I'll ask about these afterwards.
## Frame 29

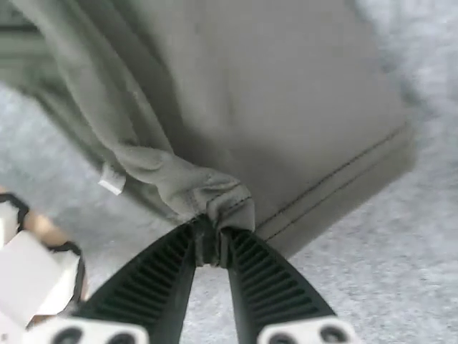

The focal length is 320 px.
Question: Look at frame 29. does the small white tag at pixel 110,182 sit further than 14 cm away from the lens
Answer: yep

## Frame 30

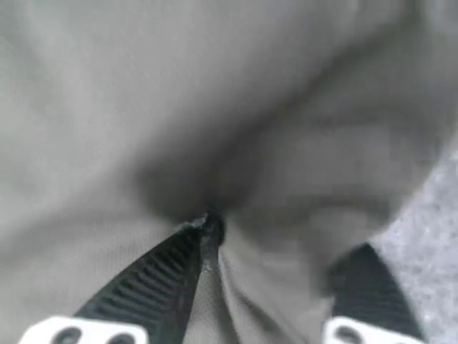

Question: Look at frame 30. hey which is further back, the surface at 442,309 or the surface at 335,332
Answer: the surface at 442,309

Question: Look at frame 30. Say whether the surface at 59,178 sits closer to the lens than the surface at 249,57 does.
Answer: nope

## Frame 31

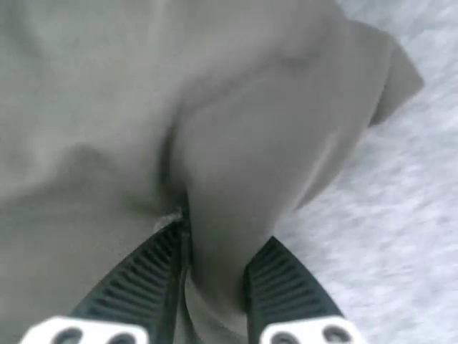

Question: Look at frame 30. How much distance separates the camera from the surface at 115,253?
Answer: 13.4 cm

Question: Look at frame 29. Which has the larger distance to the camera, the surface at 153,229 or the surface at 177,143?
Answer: the surface at 153,229

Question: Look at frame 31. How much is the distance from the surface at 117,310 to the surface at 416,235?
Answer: 15.3 cm

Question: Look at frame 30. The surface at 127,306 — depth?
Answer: 8.5 cm

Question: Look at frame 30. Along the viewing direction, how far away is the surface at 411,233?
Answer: 11.7 cm

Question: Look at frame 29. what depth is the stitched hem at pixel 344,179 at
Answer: 18.1 cm

